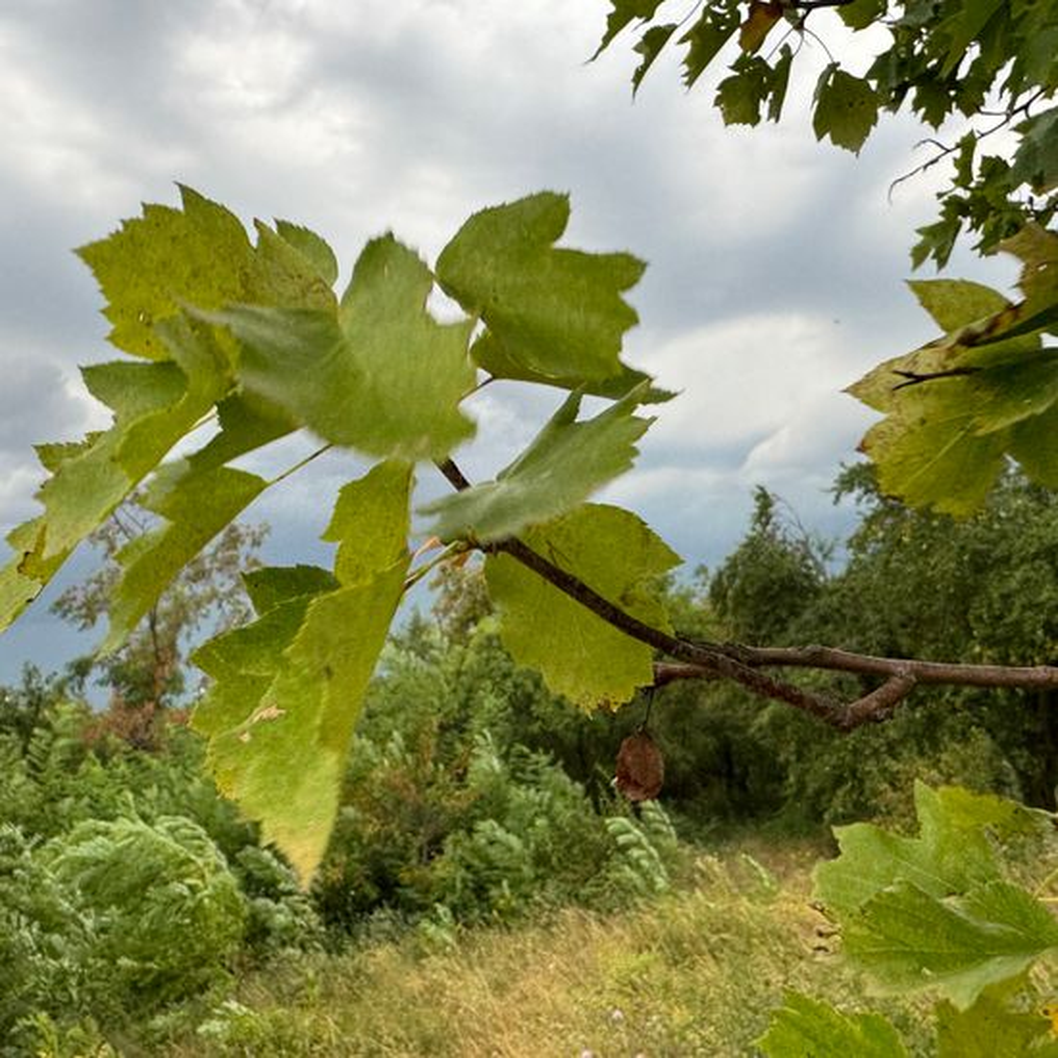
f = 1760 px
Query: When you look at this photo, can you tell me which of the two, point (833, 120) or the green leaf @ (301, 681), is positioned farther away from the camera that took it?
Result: point (833, 120)
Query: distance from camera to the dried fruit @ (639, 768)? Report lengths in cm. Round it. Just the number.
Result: 53
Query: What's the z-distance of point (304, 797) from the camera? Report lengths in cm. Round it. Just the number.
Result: 46
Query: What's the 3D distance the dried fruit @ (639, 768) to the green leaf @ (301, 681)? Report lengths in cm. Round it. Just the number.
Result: 12
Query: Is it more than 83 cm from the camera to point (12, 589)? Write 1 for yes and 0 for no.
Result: 0
